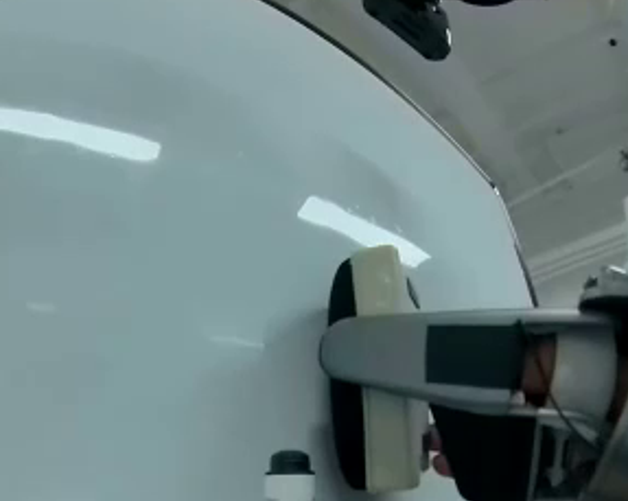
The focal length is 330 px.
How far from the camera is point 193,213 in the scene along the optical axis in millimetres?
178

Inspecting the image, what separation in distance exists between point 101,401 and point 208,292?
7.4cm

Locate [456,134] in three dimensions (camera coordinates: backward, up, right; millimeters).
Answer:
(-2798, 998, 1158)

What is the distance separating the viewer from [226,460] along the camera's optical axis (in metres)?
0.12

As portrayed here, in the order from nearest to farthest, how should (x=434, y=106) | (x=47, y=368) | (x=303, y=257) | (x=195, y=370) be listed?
(x=47, y=368) < (x=195, y=370) < (x=303, y=257) < (x=434, y=106)

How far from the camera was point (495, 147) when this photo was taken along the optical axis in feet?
9.17

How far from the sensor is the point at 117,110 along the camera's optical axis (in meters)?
0.18

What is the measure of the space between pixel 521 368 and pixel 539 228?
11.563 ft

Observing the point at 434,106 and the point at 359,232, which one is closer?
the point at 359,232

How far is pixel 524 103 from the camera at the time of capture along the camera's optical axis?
2514 mm

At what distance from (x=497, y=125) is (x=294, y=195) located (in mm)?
3023

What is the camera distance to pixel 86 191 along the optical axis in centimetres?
14.5

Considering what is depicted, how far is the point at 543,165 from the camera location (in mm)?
2787

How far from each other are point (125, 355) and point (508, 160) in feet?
11.00

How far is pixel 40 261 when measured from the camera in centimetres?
11.4

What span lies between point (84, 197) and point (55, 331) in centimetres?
6.9

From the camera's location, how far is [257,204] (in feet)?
0.69

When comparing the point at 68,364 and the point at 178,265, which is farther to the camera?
the point at 178,265

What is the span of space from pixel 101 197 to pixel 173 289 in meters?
0.06

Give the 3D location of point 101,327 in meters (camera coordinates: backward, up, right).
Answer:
(-0.118, -0.026, -0.087)

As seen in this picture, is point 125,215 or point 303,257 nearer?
point 125,215

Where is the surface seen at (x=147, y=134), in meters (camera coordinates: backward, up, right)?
(-0.187, 0.072, -0.093)

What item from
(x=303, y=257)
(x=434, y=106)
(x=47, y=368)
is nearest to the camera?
(x=47, y=368)
